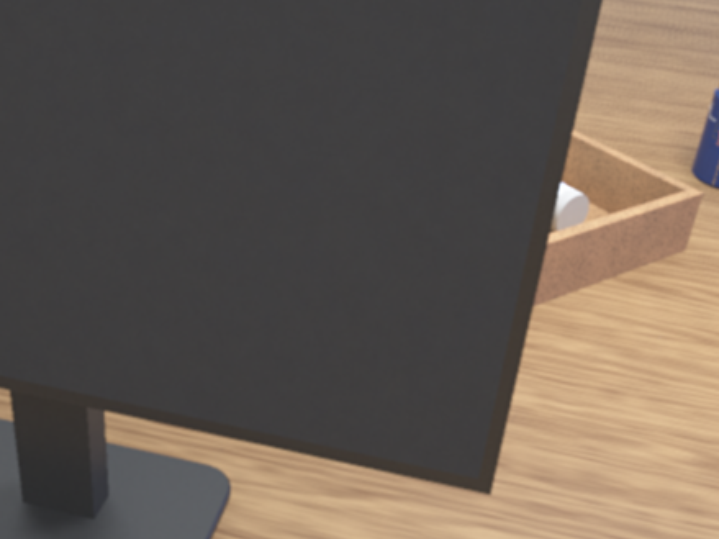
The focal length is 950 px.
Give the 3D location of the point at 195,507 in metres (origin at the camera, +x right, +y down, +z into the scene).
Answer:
(-0.119, 0.172, 0.686)

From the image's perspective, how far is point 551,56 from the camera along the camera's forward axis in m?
0.435

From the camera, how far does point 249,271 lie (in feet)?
1.722

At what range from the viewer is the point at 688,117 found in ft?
4.983

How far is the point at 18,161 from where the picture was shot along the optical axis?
0.519 metres

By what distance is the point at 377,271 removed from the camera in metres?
0.509

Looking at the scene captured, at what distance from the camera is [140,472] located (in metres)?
0.710

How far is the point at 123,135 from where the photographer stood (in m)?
0.498

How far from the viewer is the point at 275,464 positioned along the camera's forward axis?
2.451 feet

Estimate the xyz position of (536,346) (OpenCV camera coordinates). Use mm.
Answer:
(170, 74, 925)

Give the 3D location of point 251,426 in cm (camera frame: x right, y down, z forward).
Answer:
(-6.6, 9.6, 58.0)

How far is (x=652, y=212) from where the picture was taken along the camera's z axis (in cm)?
104.1
